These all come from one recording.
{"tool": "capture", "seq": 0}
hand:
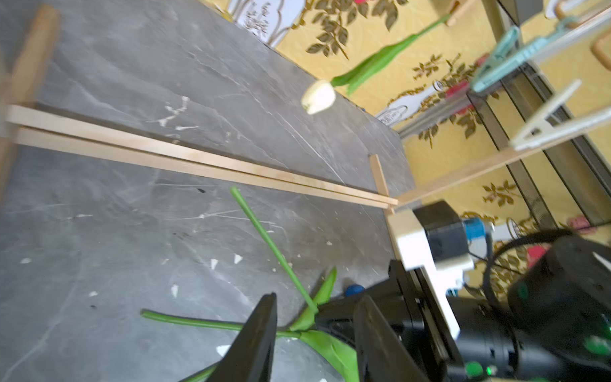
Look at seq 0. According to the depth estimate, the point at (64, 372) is 17 centimeters from the camera.
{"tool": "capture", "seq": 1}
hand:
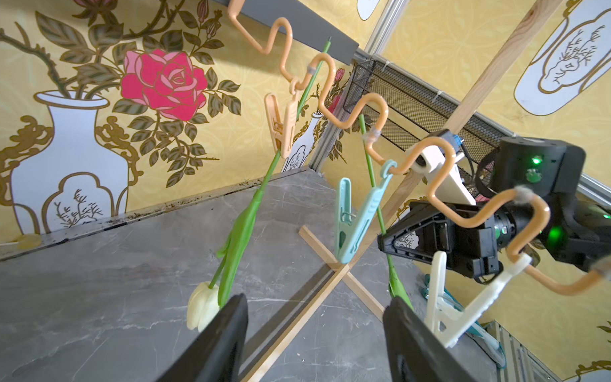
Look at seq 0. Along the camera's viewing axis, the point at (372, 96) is 71 centimeters out.
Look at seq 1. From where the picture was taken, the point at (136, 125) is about 36 centimeters away.
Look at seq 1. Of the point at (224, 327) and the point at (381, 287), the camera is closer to the point at (224, 327).
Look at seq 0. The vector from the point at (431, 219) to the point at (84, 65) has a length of 37 centimeters.
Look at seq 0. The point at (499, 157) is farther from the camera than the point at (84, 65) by 15 centimeters.
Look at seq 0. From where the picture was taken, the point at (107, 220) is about 22 centimeters away.
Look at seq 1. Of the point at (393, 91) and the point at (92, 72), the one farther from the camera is the point at (393, 91).
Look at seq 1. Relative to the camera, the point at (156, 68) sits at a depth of 33 centimeters.
